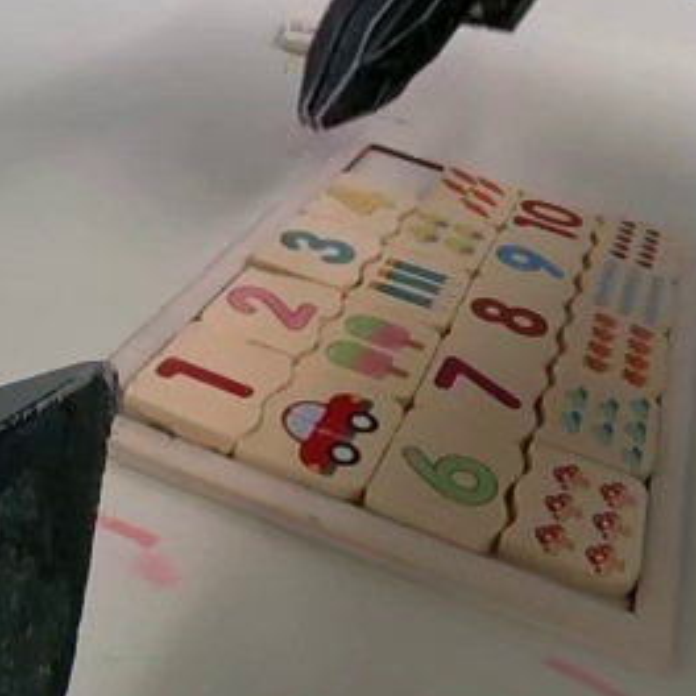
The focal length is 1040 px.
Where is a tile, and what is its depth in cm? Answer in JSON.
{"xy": [275, 312], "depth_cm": 25.8}
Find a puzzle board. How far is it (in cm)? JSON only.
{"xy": [428, 375], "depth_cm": 24.8}
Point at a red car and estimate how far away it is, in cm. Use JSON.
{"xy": [328, 428], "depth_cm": 22.2}
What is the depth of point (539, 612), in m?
0.193
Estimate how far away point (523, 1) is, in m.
0.335
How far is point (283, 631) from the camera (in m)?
0.176
